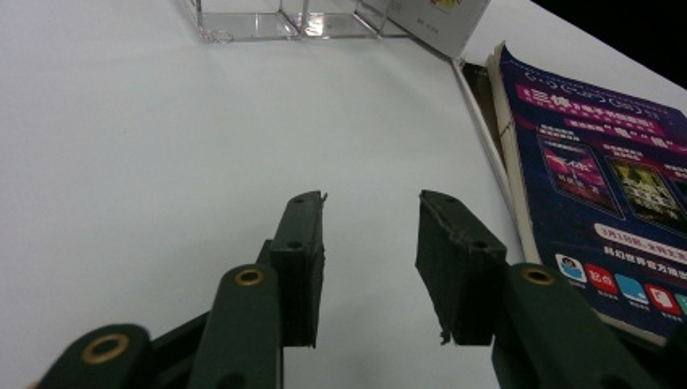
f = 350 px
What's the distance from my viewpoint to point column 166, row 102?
Somewhere near 203 millimeters.
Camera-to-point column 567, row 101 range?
Estimated at 291 millimeters.
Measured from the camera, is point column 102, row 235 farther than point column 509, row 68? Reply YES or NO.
NO
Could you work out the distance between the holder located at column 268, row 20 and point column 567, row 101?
It's about 262 millimeters.
